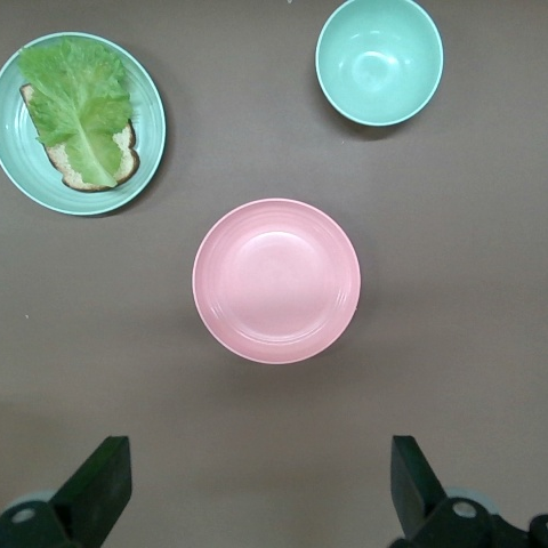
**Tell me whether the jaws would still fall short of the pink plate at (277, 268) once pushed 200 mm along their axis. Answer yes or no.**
Yes

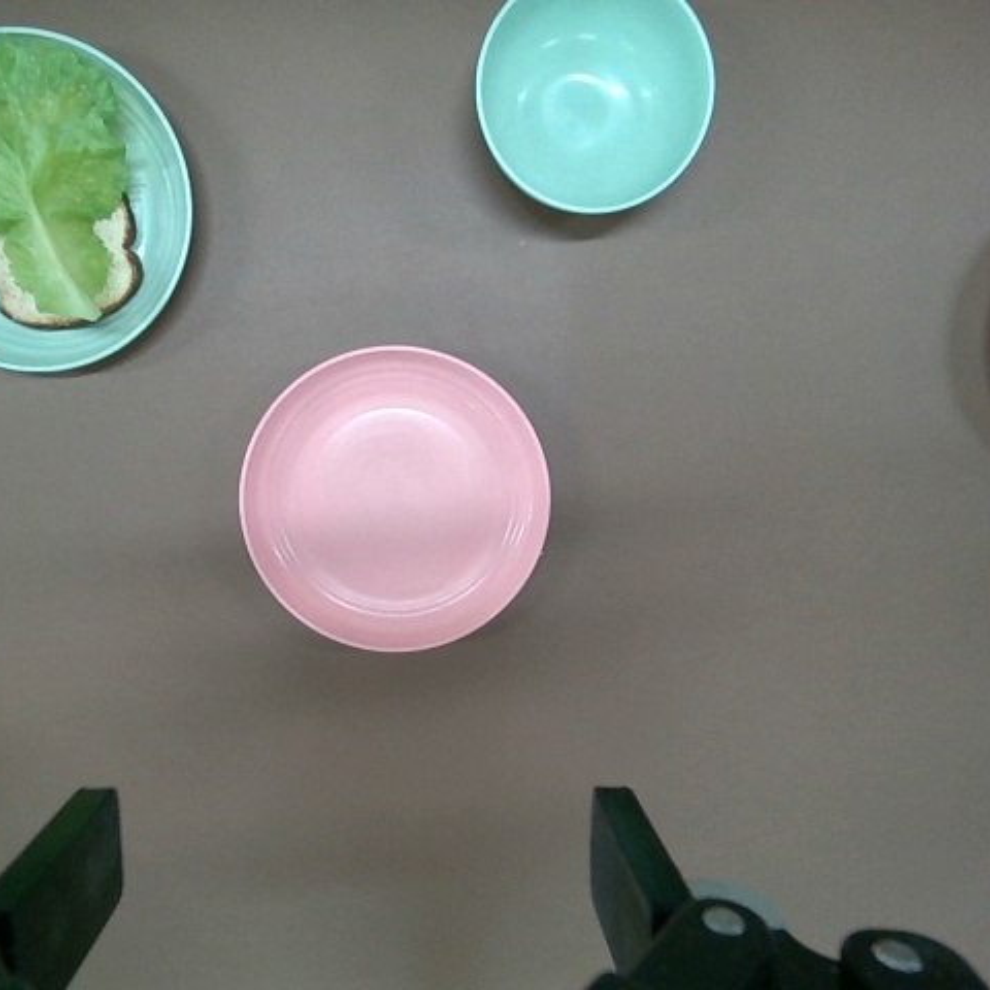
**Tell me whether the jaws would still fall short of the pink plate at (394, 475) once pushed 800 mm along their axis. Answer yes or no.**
No

